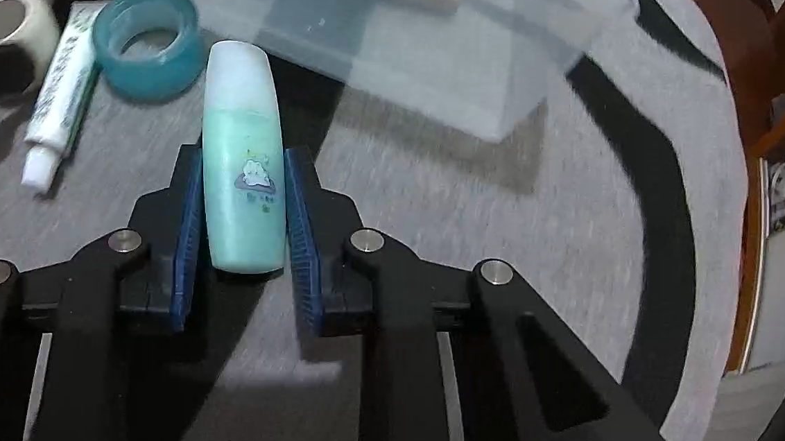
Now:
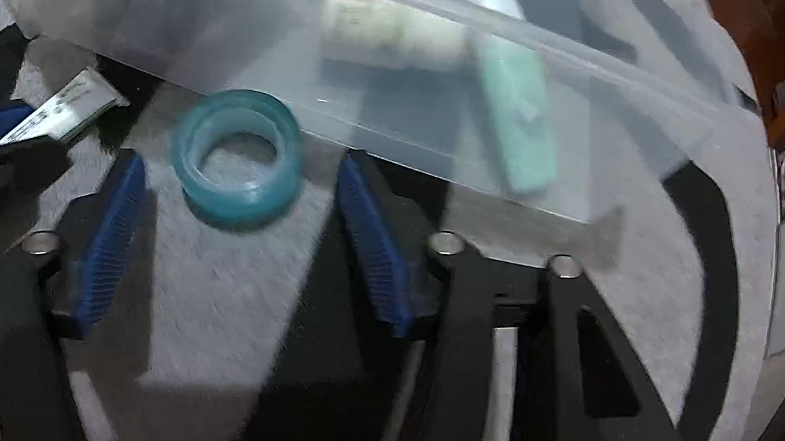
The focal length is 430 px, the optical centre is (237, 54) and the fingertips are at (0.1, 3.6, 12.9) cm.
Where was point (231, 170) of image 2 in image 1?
[142, 55]
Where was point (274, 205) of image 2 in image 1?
[170, 80]
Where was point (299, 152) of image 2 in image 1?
[197, 38]
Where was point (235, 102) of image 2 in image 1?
out of view
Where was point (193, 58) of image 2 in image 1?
out of view
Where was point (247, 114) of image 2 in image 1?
[161, 8]
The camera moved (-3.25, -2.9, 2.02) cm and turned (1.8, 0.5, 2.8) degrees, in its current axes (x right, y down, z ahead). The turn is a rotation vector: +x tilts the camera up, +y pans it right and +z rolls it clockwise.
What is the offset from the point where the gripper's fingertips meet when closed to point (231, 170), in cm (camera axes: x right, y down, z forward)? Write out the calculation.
Same point in image 1: (142, 55)
Lens distortion: small
Without the rotation = (142, 55) rotated by (-1.8, -0.5, -2.8) degrees = (138, 73)
Disparity in y = 73 - 170 = -97 px
Pixels from centre = 73 - 54 = 19 px
Depth = (focal length × move down - pixels from centre × move ahead) / disparity = (430 × (-2.9) - 19 × 2.02) / (-97) = (-1247 - 38.38) / (-97) = -1285.38 / (-97) = 13.3 cm
Right of the camera = (x - centre x) × depth / focal length = (231 - 237) × 13.3 / 430 = -0.2 cm
Down from the camera = (y - centre y) × depth / focal length = (170 - 54) × 13.3 / 430 = 3.6 cm
From the fingertips = (right, down, depth) - fingertips = (-0.2, 3.6, 13.3) - (0.1, 3.6, 12.9) = (-0.3, 0.0, 0.4) cm
Is that point where the fingertips would close? yes
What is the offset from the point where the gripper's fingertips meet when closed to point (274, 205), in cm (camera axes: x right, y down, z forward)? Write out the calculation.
Same point in image 1: (170, 80)
Lens distortion: small
Without the rotation = (170, 80) rotated by (-1.8, -0.5, -2.8) degrees = (168, 97)
Disparity in y = 97 - 205 = -108 px
Pixels from centre = 97 - 54 = 43 px
Depth = (focal length × move down - pixels from centre × move ahead) / disparity = (430 × (-2.9) - 43 × 2.02) / (-108) = (-1247 - 86.86) / (-108) = -1333.86 / (-108) = 12.4 cm
Right of the camera ≈ 1.1 cm
Down from the camera ≈ 4.6 cm
From the fingertips = (right, down, depth) - fingertips = (1.1, 4.6, 12.4) - (0.1, 3.6, 12.9) = (1.0, 1.0, -0.5) cm
Is that point where the fingertips would close? yes
